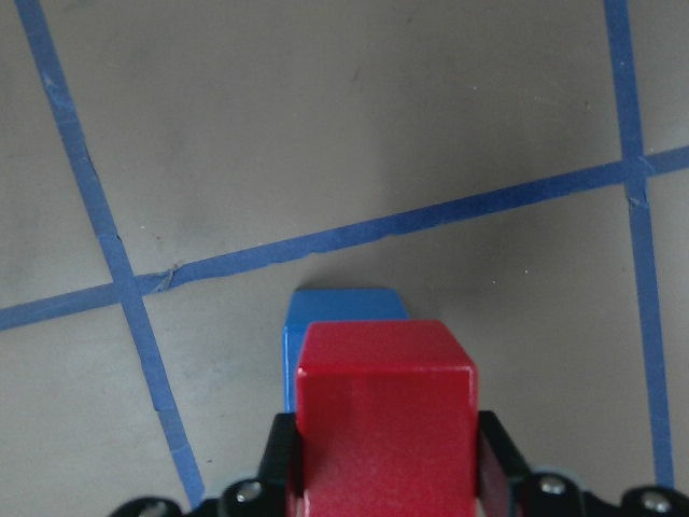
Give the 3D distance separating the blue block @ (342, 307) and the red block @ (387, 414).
7 cm

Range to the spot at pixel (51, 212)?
22 cm

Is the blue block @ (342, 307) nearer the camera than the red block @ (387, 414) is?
no

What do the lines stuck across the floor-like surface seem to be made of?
Adhesive tape

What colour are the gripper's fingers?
Black

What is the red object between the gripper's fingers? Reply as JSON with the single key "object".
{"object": "block"}

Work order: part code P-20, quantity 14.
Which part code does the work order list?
The work order lists part code P-20.

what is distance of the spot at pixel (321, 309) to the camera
20 cm

